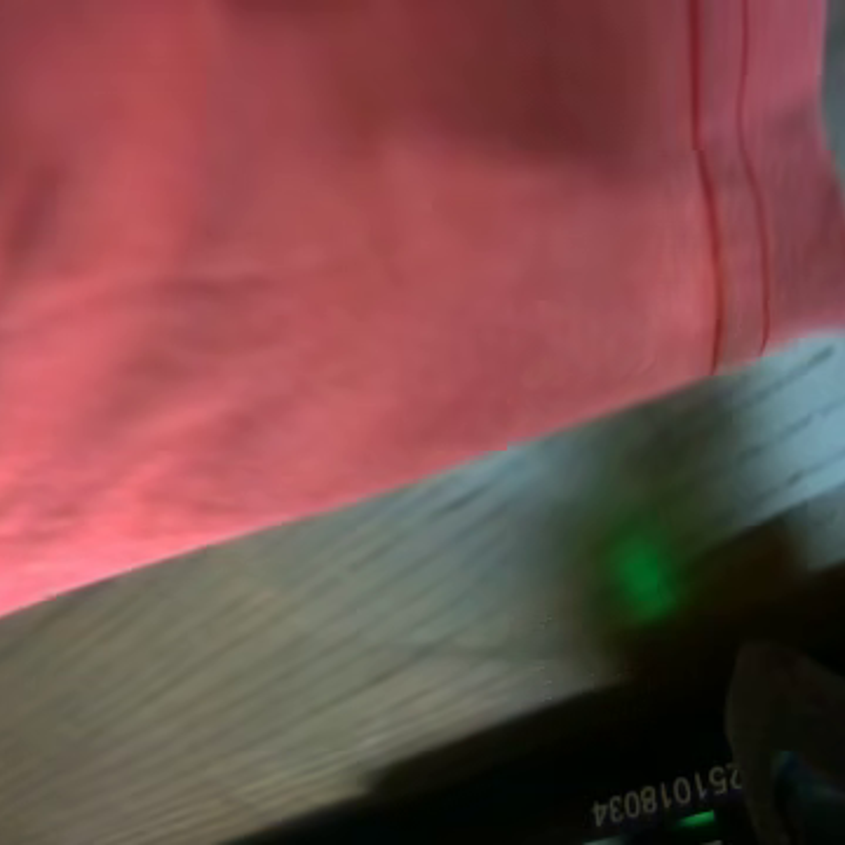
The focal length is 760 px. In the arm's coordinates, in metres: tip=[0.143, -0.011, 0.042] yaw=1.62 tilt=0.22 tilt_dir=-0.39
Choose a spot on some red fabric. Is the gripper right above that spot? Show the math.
Red fabric: at (99, 278)
Spot straight below the gripper: (382, 415)
Error right in the image: about -0.050 m
Error up in the image: about 0.026 m
Image right, in the arm's axes = (cos(yaw), sin(yaw)) = (cos(1.62), sin(1.62)) = (-0.049, 0.999)
Image up, in the arm's axes = (-sin(yaw), cos(yaw)) = (-0.999, -0.049)
Move = error right * image right + error up * image up = -0.050 * (-0.049, 0.999) + 0.026 * (-0.999, -0.049) = (-0.024, -0.051) m
New position = tip + move = (0.143, -0.011) + (-0.024, -0.051) = (0.119, -0.062) m
Length of the move = sqrt((-0.024)^2 + (-0.051)^2) = 0.056 m
Lined up (within 0.02 m)? 0.056 >= 0.02, so no
